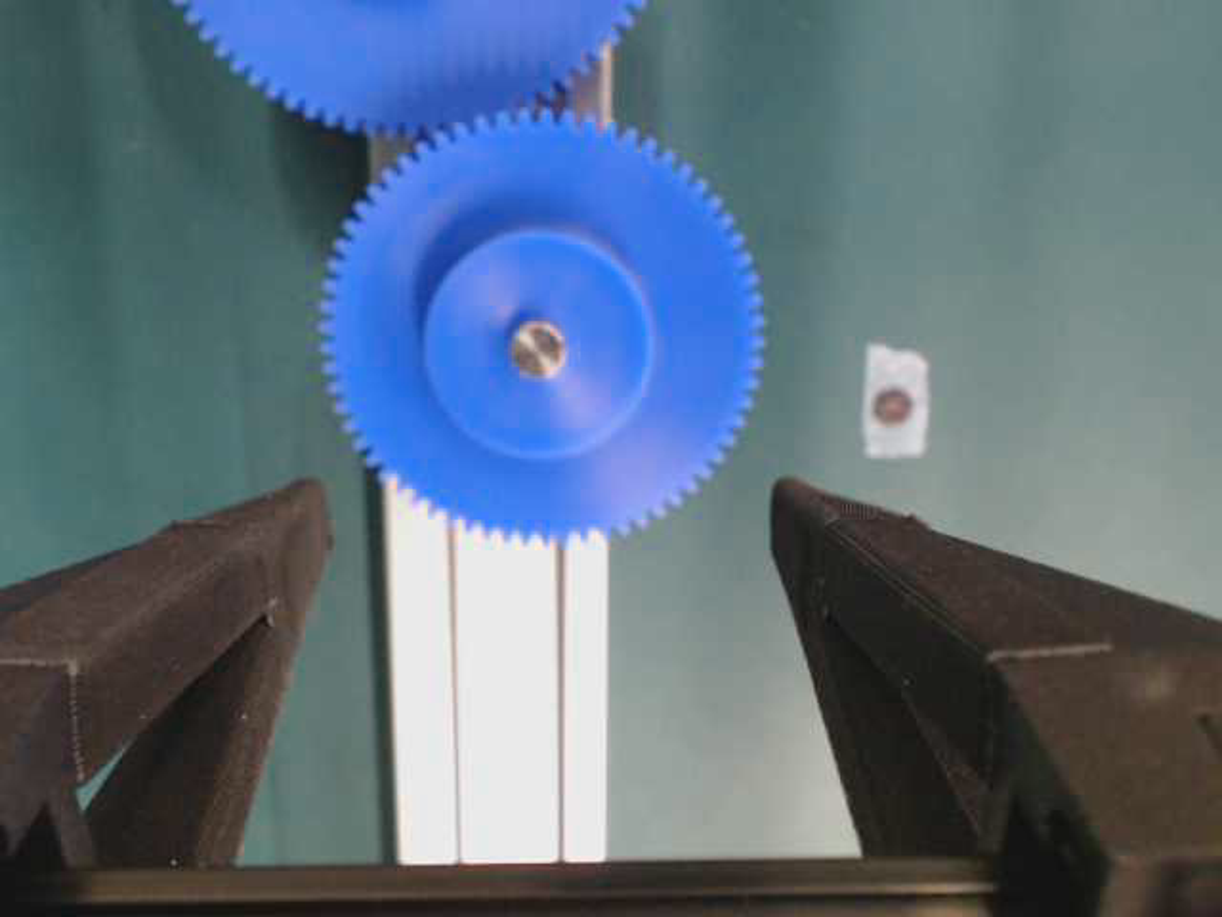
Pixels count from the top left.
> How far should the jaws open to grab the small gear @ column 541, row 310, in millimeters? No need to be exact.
approx. 100 millimeters
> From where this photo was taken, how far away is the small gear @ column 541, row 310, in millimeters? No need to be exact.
approx. 264 millimeters
